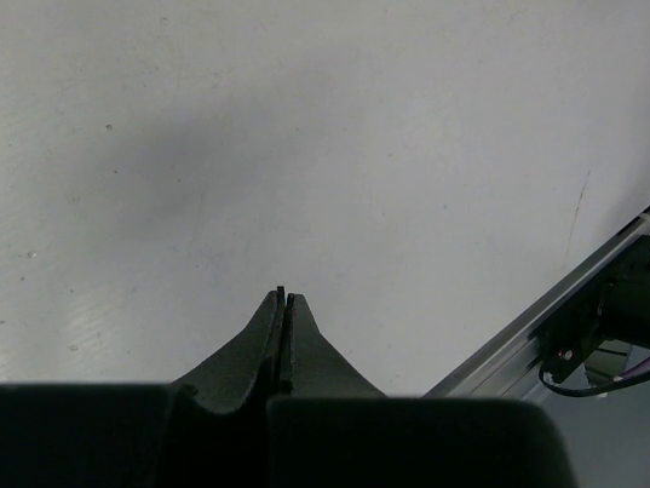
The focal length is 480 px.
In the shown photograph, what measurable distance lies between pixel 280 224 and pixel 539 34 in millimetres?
285

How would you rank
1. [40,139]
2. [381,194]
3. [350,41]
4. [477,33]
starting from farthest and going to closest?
[477,33] → [381,194] → [350,41] → [40,139]

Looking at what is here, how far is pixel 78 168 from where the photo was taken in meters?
0.237

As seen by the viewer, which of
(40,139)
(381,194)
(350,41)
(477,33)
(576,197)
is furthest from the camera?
(576,197)

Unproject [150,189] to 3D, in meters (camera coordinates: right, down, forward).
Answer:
(-0.096, -0.030, 0.257)

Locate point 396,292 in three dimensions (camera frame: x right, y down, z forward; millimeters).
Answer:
(54, 37, 361)

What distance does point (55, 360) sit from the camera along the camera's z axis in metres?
0.243

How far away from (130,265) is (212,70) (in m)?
0.119

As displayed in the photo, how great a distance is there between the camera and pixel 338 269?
1.084ft

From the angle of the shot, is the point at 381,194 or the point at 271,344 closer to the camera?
the point at 271,344

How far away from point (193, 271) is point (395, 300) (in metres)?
0.159

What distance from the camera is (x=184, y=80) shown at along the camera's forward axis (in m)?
0.258

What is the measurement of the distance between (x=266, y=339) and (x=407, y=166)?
27.0 cm

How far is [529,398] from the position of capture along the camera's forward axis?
464 millimetres

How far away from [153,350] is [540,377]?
1.231 feet

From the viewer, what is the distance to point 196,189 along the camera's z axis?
27.0cm

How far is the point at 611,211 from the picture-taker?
503mm

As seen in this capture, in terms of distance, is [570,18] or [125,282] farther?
[570,18]

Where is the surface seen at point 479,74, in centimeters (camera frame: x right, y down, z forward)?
(12.1, -13.3, 37.4)

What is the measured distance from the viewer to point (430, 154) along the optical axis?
359 mm

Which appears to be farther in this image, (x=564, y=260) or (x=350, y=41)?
(x=564, y=260)

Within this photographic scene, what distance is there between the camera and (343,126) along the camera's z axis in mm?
315

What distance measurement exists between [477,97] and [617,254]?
0.265 m
